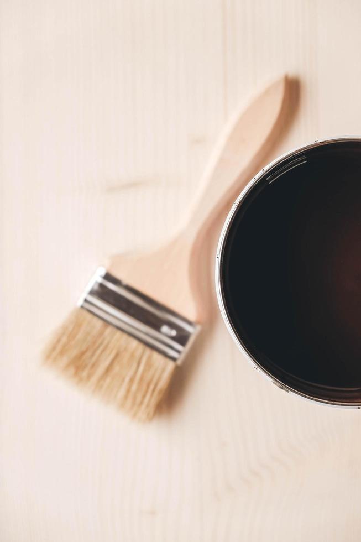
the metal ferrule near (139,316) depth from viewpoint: 47 cm
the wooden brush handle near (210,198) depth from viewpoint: 47 cm
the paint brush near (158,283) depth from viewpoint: 47 cm
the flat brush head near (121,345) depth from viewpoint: 47 cm
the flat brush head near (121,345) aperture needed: 7 cm
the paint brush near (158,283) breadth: 6 cm
